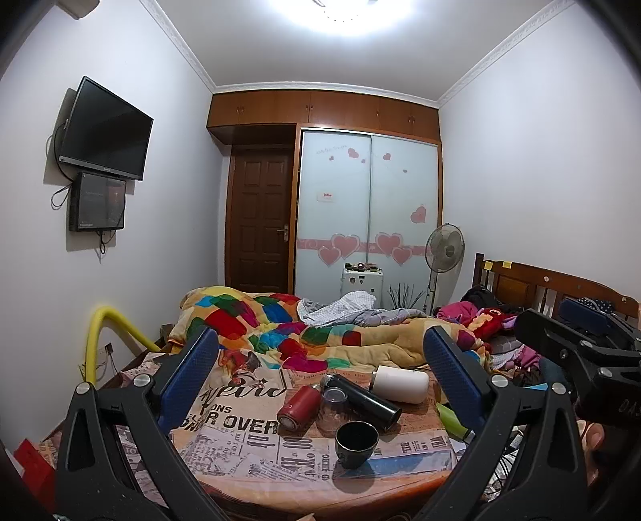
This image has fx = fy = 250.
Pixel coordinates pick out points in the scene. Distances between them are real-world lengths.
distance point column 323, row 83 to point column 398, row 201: 150.1 cm
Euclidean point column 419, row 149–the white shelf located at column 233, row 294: white shelf not found
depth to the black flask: 46.8 cm
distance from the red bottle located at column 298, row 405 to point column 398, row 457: 23.4 cm
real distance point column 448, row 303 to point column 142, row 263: 264.8 cm
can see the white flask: yes
